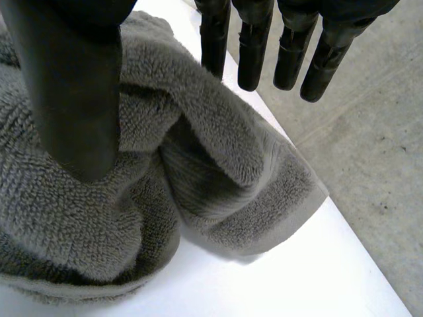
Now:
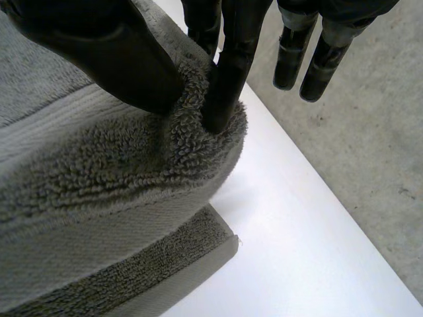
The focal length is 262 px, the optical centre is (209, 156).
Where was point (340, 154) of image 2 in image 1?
[408, 252]
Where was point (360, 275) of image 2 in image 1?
out of view
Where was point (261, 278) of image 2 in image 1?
out of view
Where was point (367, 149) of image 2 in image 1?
out of view
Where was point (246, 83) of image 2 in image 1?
[300, 155]
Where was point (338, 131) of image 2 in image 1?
[406, 224]
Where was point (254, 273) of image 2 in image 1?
out of view
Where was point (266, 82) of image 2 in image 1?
[322, 156]
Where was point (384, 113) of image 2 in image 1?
out of view
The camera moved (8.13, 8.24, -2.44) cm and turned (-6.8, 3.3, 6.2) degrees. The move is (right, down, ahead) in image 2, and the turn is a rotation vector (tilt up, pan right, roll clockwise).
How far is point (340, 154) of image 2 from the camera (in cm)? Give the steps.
In image 1: (408, 252)
Lens distortion: small
With the camera's turn undone = (408, 252) rotated by (6.8, -3.3, -6.2) degrees = (387, 196)
Parallax in x = 387 − 340 = 47 px
Pixels from centre = 387 − 209 = 178 px
Depth = (focal length × move right − pixels from centre × move ahead) ÷ parallax = (262 × 8.13 − 178 × (-2.44)) ÷ 47 = (2130.06 − (-434.32)) ÷ 47 = 2564.38 ÷ 47 = 54.6 cm
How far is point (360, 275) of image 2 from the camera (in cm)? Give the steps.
In image 1: out of view, so can't triangulate
Depth by eye ≈ 44.6 cm
